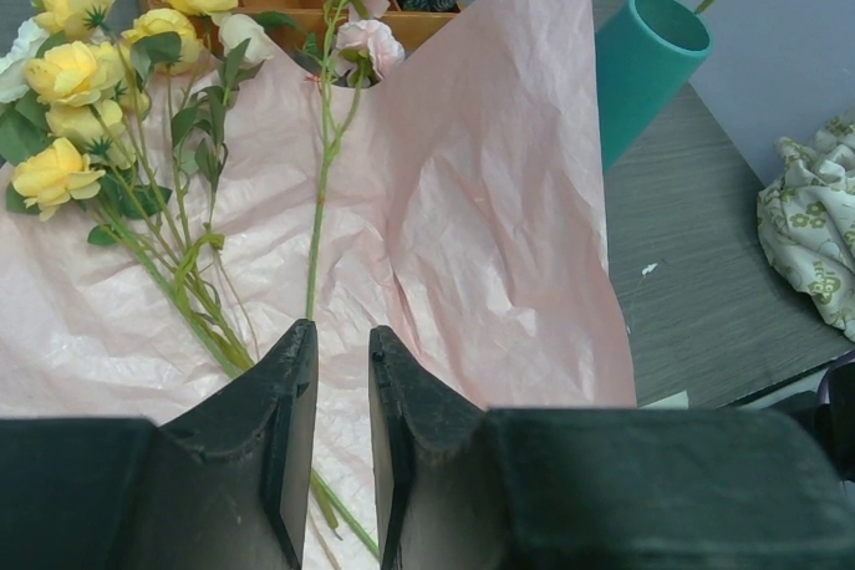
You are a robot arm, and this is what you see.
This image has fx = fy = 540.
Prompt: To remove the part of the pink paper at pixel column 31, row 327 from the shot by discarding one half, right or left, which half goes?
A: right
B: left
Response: B

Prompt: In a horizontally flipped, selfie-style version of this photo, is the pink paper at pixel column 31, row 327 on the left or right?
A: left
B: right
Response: B

